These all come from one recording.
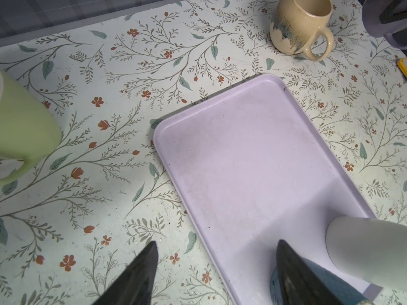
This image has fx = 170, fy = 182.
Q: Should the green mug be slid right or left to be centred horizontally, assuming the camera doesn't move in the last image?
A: right
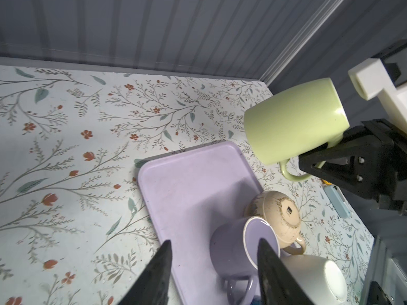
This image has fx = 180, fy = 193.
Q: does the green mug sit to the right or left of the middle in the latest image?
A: right
